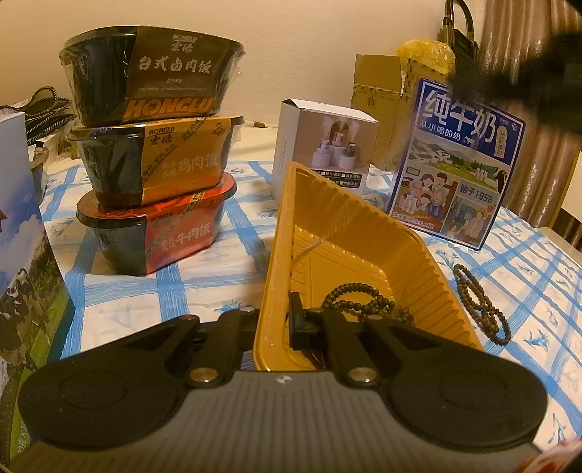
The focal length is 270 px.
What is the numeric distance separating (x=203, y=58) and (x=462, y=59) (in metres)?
1.88

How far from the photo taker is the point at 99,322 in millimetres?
211

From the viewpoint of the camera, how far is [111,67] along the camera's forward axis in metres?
0.16

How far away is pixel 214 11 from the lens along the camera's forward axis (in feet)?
2.62

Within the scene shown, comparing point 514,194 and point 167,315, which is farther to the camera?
point 514,194

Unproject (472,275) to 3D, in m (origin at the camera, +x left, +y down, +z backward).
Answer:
(-0.311, 0.073, -0.363)

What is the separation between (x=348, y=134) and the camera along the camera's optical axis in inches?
15.21

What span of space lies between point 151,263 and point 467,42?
7.090 ft

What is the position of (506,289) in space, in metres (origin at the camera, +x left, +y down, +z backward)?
(-0.389, 0.101, -0.346)

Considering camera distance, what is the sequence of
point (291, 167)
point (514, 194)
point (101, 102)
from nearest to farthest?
point (101, 102) < point (291, 167) < point (514, 194)

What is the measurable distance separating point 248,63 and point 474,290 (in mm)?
1122

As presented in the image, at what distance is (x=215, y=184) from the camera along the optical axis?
31.7cm

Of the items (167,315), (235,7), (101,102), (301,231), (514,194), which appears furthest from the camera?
(514,194)

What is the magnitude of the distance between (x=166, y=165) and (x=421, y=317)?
12.36 inches

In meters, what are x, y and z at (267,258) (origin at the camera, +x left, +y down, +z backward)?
(0.021, 0.035, -0.354)

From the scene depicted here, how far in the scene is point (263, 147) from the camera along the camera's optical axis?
0.85 meters

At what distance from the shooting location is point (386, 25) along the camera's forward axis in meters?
1.05

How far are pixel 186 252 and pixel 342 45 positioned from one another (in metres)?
1.25

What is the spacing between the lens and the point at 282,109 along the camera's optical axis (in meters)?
0.42

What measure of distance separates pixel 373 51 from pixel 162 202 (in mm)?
1373

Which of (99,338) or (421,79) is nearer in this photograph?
(99,338)

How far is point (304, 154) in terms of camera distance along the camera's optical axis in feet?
1.29

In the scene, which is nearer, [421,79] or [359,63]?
[421,79]
